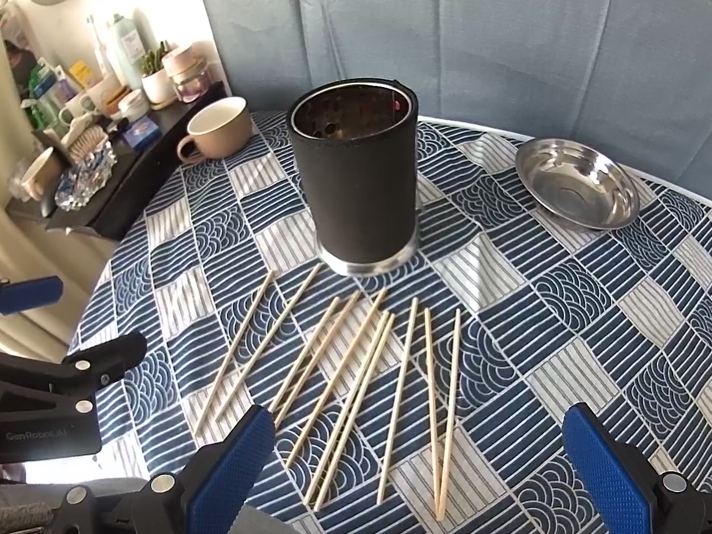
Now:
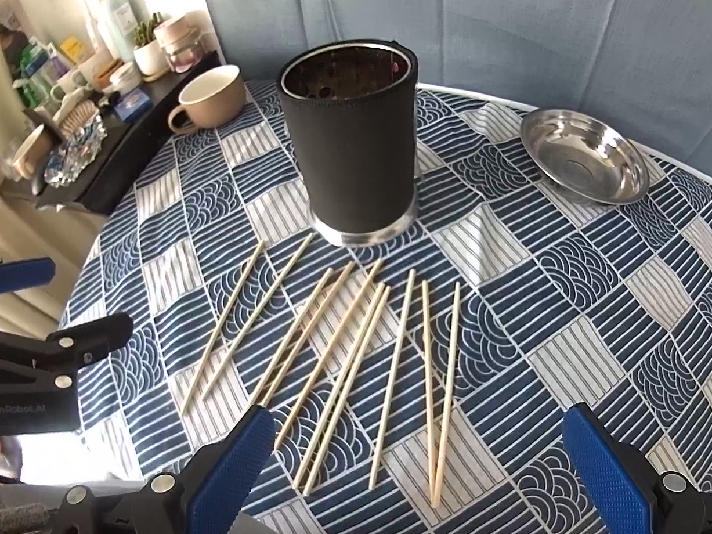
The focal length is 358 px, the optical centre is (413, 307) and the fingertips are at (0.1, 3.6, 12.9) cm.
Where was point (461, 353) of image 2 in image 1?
[462, 375]
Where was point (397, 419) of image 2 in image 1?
[403, 439]
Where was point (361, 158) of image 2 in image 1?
[366, 194]
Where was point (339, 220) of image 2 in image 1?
[344, 251]
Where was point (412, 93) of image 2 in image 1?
[413, 130]
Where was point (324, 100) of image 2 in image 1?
[331, 138]
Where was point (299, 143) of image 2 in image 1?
[307, 179]
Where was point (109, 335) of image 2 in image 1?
[124, 356]
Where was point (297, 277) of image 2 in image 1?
[306, 305]
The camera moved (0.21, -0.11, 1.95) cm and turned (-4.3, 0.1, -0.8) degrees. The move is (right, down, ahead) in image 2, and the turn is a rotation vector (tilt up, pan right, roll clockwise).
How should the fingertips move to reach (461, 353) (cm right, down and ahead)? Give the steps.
In image 1: (462, 375)
Lens distortion: small
Without the rotation = (462, 375) rotated by (4.3, -0.1, 0.8) degrees = (460, 348)
Parallax in y = 348 - 353 = -5 px, too small to triangulate
Depth by eye ≈ 29.5 cm
Right of the camera = (x - centre x) * depth / focal length = (461 - 413) * 29.5 / 358 = 4.0 cm
Down from the camera = (y - centre y) * depth / focal length = (353 - 307) * 29.5 / 358 = 3.8 cm
Offset = (right, down, depth) - fingertips = (4.0, 3.8, 29.5) - (0.1, 3.6, 12.9) = (3.9, 0.2, 16.6) cm
Is that point where the fingertips would close? no
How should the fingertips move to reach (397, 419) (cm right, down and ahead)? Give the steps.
In image 1: (403, 439)
Lens distortion: too large to triangulate
Depth by eye ≈ 27.5 cm
Right of the camera ≈ -1.3 cm
Down from the camera ≈ 9.0 cm
Offset = (right, down, depth) - fingertips = (-1.3, 9.0, 27.5) - (0.1, 3.6, 12.9) = (-1.4, 5.4, 14.6) cm
Is that point where the fingertips would close? no
